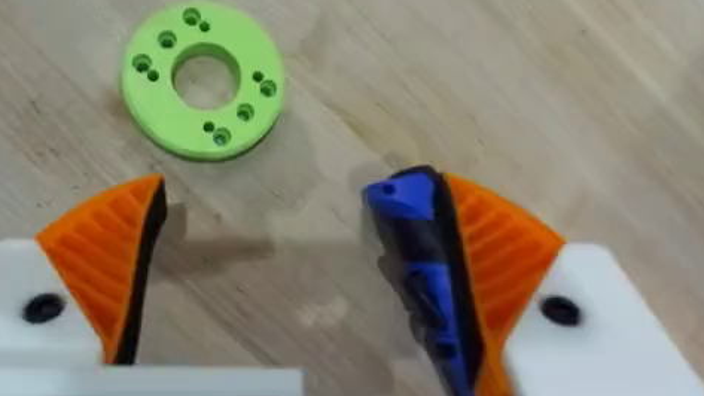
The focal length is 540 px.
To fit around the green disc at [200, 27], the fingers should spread 9 centimeters.
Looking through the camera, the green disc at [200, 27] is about 30 centimeters away.
